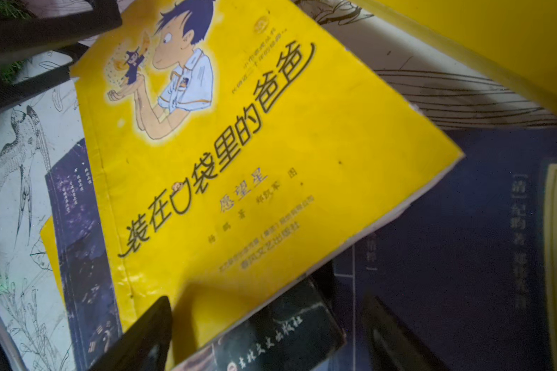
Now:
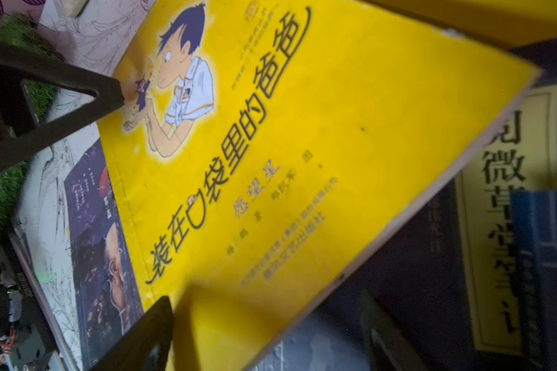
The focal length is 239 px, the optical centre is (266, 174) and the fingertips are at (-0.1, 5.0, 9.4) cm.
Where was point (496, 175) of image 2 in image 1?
out of view
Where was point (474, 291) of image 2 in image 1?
out of view
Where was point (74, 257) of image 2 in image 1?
[64, 271]
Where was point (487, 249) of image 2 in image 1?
out of view
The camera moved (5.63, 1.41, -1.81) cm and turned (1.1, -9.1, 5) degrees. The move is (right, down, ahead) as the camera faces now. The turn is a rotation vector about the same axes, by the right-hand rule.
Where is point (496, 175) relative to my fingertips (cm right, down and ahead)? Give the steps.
Same point in image 1: out of view, so can't triangulate
Estimated depth ≈ 9.3 cm
Right of the camera = (x − centre x) × depth ÷ focal length = (496 − 266) × 9.3 ÷ 239 = 8.9 cm
Down from the camera = (y − centre y) × depth ÷ focal length = (175 − 174) × 9.3 ÷ 239 = 0.0 cm
From the fingertips = (right, down, depth) − fingertips = (8.9, 0.0, 9.3) − (-0.1, 5.0, 9.4) = (9.0, -5.0, -0.1) cm
Between the fingers? no
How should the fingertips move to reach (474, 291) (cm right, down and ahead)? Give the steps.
Same point in image 1: out of view, so can't triangulate
Estimated depth ≈ 9.4 cm
Right of the camera ≈ 8.2 cm
Down from the camera ≈ 4.3 cm
From the fingertips = (right, down, depth) − fingertips = (8.2, 4.3, 9.4) − (-0.1, 5.0, 9.4) = (8.3, -0.7, 0.0) cm
Between the fingers? no
